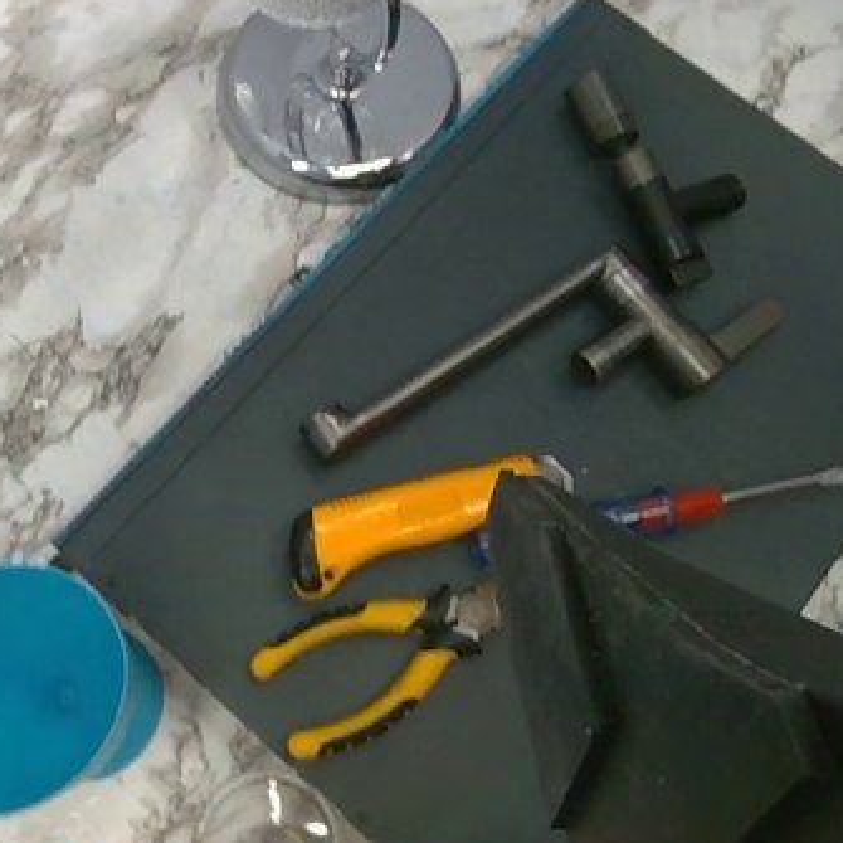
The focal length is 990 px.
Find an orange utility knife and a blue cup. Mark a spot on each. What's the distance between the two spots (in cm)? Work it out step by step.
Orange utility knife: at (353, 532), depth ≈ 45.4 cm
Blue cup: at (51, 703), depth ≈ 43.4 cm
Difference in the image plane ≈ 15.3 cm
Depth difference = 45.4 − 43.4 = 2.0 cm
Distance = √(difference in the image plane² + depth difference²) = √(15.3² + 2.0²) = 15.4 cm
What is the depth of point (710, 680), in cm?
7.5
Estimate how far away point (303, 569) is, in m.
0.45
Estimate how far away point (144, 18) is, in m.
0.62
